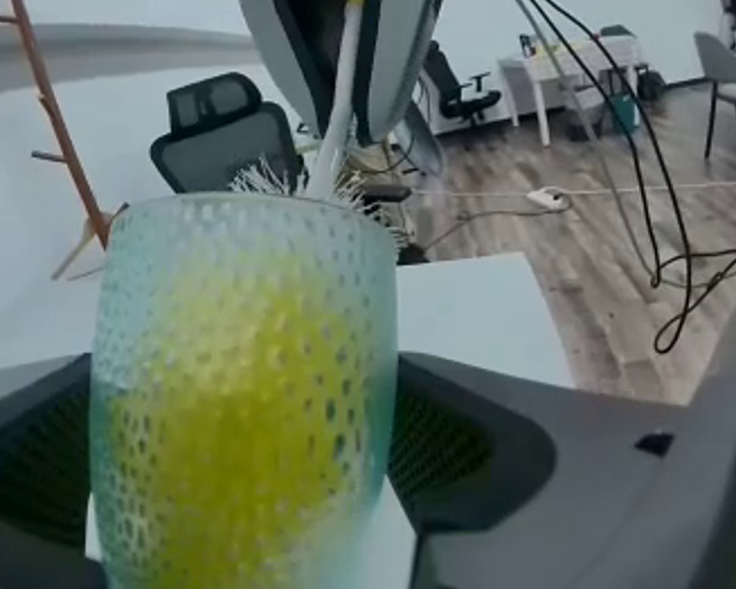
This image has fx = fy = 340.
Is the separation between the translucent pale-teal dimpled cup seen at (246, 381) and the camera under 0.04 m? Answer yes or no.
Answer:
No.
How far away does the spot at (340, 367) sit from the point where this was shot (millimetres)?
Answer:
The camera is 93 mm from the spot at (340, 367).
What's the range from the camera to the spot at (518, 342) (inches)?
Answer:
It's 11.9 in away.
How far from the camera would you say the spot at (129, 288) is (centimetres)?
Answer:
About 7.6 cm from the camera.
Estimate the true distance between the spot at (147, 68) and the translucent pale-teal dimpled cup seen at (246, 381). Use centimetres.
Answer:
It comes to 161.1 cm.
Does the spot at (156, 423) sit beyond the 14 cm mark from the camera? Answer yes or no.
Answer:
No.
